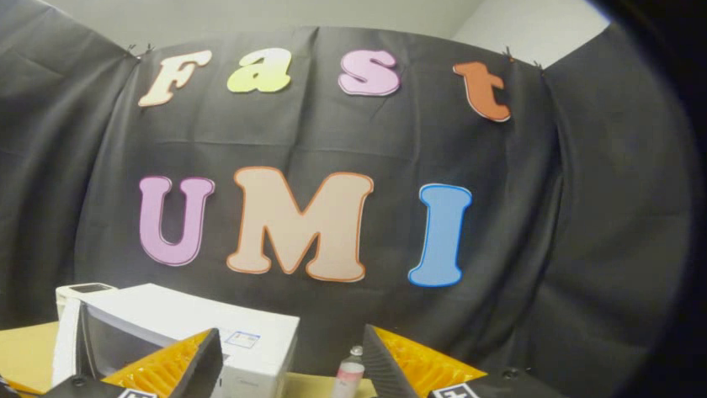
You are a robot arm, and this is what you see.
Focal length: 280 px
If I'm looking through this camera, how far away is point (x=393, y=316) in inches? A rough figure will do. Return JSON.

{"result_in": 27}

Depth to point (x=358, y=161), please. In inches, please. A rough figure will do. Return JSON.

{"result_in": 29}

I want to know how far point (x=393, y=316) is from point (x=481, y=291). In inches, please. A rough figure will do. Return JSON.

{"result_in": 11}

